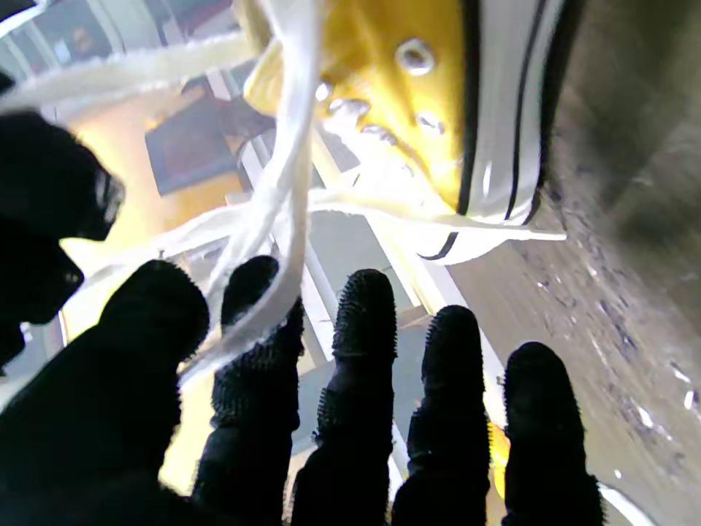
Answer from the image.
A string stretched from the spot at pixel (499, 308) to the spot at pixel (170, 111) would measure fifty-nine centimetres.
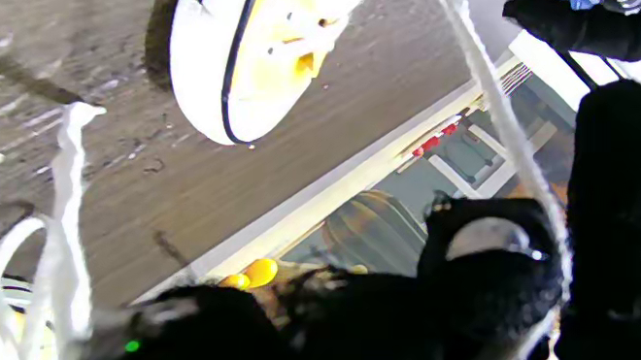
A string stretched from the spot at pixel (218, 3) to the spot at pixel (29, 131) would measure ten centimetres.
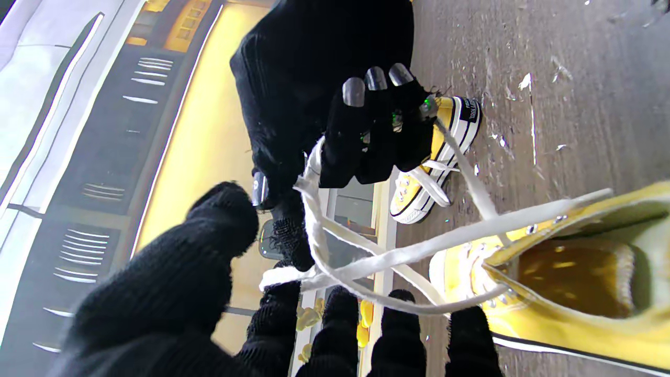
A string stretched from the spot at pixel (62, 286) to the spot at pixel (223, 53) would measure fifty-eight centimetres.
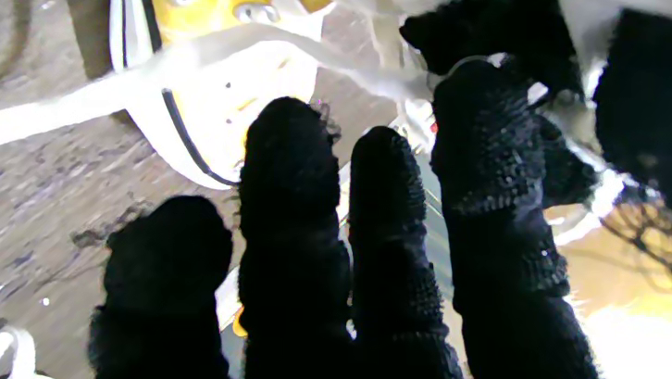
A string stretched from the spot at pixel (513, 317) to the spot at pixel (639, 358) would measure sixty-two centimetres.
